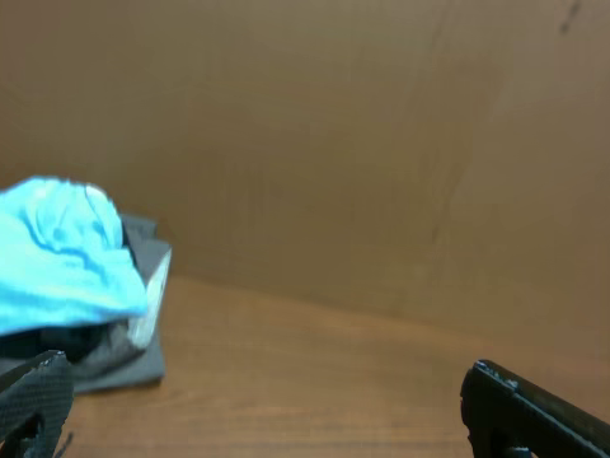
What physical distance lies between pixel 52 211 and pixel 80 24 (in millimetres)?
248

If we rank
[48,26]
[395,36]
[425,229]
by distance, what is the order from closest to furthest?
[48,26], [395,36], [425,229]

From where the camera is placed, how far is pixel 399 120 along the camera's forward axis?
62.2 cm

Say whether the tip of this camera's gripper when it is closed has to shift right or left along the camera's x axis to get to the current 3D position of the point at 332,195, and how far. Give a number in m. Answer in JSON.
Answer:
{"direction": "right", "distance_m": 0.050}

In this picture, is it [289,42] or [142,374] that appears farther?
[289,42]

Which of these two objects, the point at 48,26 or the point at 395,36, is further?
the point at 395,36

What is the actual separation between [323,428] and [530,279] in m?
0.513

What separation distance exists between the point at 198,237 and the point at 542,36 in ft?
1.897

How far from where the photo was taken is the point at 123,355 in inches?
15.56

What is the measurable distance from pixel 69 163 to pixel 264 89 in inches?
11.73

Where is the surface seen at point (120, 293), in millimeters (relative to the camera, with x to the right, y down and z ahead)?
(-184, 64, 395)

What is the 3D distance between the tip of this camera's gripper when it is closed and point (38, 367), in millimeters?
48

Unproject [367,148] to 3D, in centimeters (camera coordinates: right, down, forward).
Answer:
(9.3, -12.1, 63.0)

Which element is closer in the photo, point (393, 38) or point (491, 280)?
point (393, 38)

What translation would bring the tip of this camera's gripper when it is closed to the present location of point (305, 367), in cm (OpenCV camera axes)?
(0.9, 14.9, 45.4)

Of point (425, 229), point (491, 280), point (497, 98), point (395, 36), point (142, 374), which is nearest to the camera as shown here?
point (142, 374)

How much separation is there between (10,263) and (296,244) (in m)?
0.405

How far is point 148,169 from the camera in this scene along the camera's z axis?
586 millimetres

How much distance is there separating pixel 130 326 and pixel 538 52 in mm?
656

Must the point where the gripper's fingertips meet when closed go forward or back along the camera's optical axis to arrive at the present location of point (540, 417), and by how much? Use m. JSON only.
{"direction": "back", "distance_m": 0.021}

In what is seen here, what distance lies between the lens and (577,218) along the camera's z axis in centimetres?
73.9

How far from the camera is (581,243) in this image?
0.761 meters

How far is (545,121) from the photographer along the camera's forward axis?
0.661 metres

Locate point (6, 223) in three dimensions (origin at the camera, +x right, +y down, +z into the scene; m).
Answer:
(-0.311, -0.006, 0.404)

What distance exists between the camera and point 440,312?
773 mm

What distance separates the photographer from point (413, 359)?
2.132 feet

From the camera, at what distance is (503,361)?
73.5 cm
